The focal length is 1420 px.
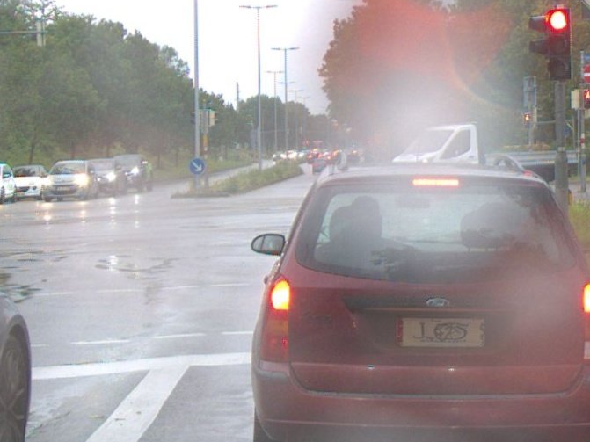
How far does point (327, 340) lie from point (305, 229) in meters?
0.47

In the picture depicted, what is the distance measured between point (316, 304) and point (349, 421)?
494 mm

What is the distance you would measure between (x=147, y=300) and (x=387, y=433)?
3.81 ft

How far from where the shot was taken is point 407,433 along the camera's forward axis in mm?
6025

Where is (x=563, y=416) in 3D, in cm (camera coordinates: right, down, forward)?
(113, 78, 595)

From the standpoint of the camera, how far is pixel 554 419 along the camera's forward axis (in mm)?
5995

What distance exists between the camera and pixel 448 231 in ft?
20.1

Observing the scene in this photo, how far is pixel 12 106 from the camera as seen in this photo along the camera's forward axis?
76300 mm

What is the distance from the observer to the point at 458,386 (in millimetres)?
6057

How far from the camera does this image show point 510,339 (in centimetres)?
606

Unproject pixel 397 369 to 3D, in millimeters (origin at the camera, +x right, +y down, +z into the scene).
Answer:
(442, 605, 6093)

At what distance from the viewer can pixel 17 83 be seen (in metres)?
75.3

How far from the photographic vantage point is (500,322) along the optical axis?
6.01 meters

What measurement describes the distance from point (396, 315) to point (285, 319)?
0.49 meters

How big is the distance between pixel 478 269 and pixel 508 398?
0.54m

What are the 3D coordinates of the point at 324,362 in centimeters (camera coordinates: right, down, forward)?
(13, 58, 610)

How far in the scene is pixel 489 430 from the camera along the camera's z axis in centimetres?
601

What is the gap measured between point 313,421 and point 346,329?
0.40 metres
